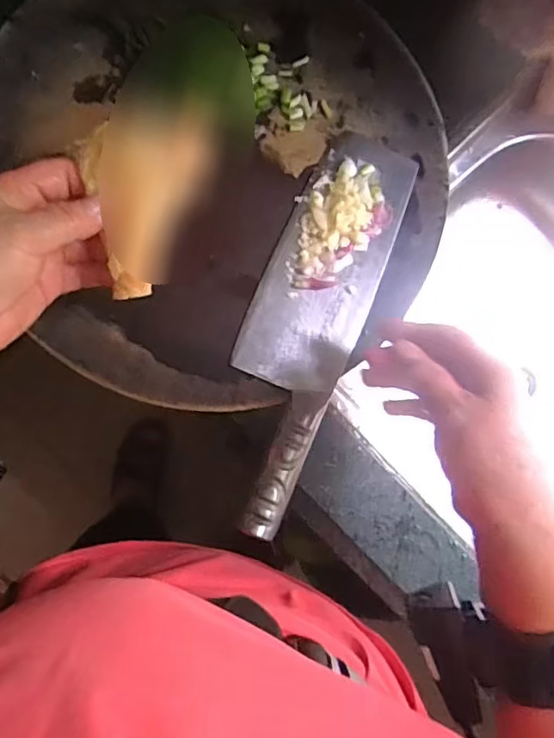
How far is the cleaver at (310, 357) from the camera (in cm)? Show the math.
Opposite edges: (403, 157), (245, 534)
Real size ≈ 30.2 cm
Size in the image = √((403 - 245)² + (534 - 157)²) = 409 px
Focal length ≈ 580 px
Depth = focal length × real size / size in the image = 580 × 30.2 / 409 = 42.8 cm
